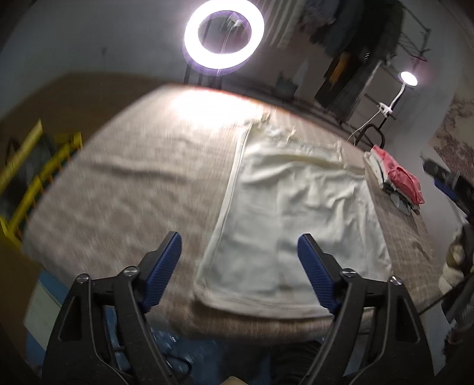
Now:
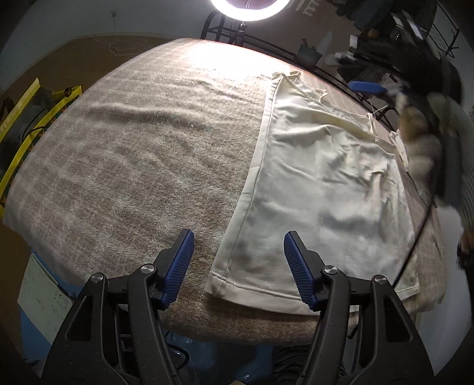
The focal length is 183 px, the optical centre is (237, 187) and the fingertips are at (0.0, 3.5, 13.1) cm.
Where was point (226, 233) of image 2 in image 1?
[203, 259]
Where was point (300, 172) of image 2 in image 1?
[262, 211]
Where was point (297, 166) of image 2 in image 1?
[260, 206]
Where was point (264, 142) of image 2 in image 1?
[232, 189]
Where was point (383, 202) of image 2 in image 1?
[347, 223]
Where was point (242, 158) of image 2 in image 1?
[215, 204]
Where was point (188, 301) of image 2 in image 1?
[178, 306]
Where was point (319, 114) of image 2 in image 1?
[285, 155]
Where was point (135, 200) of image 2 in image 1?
[138, 239]
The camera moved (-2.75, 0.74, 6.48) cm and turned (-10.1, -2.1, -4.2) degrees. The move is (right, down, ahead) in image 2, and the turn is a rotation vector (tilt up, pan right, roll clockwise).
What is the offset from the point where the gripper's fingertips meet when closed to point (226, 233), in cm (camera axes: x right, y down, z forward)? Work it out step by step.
Match in image 1: (203, 259)
Lens distortion: too large to triangulate
Estimated depth: about 14.7 cm
Right of the camera: about -0.9 cm
Down from the camera: about 3.9 cm
From the fingertips = (right, down, depth) - fingertips = (-0.9, 3.9, 14.7) - (0.0, 3.5, 13.1) = (-0.9, 0.4, 1.6) cm
Between the fingers? maybe
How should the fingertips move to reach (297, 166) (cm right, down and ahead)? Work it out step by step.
Match in image 1: (260, 206)
Lens distortion: too large to triangulate
Estimated depth: about 21.0 cm
Right of the camera: about 7.2 cm
Down from the camera: about -2.5 cm
From the fingertips = (right, down, depth) - fingertips = (7.2, -2.5, 21.0) - (0.0, 3.5, 13.1) = (7.2, -6.0, 7.9) cm
Between the fingers? no
